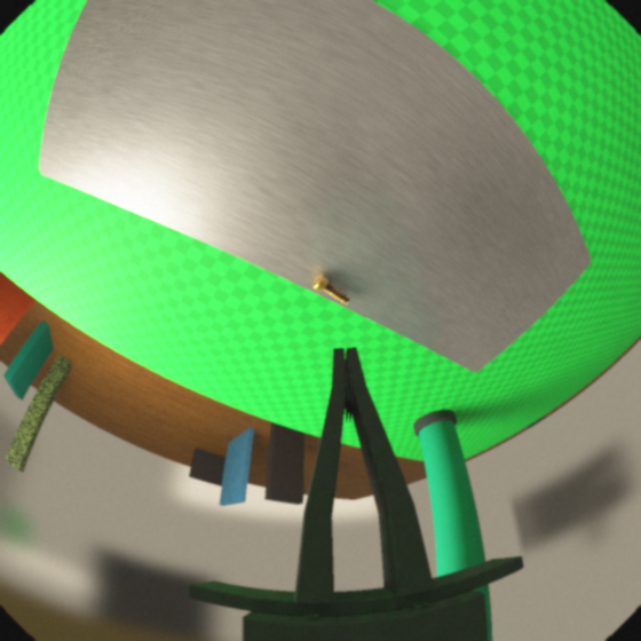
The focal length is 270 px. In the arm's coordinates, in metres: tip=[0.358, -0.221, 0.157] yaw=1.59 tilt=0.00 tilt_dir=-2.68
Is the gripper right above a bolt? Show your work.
Bolt: pixel (322, 284)
Where the gripper would land: (332, 251)
Error right in the picture: about -0.012 m
Error up in the picture: about -0.027 m
Picture right, in the arm's axes = (cos(yaw), sin(yaw)) = (cos(1.59), sin(1.59)) = (-0.019, 1.000)
Picture up, in the arm's axes = (-sin(yaw), cos(yaw)) = (-1.000, -0.019)
Move = error right * picture right + error up * picture up = -0.012 * (-0.019, 1.000) + (-0.027) * (-1.000, -0.019) = (0.027, -0.011) m
Target = tip + move = (0.358, -0.221) + (0.027, -0.011) = (0.385, -0.232) m
Length of the move = sqrt(0.027^2 + (-0.011)^2) = 0.029 m
Lined up (within 0.02 m)? 0.029 >= 0.02, so no
